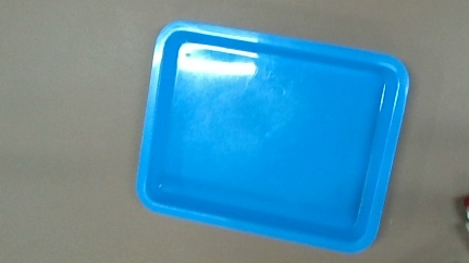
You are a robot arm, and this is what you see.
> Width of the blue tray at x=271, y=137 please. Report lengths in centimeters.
33.2 centimeters
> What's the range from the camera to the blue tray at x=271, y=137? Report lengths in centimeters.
57.9 centimeters
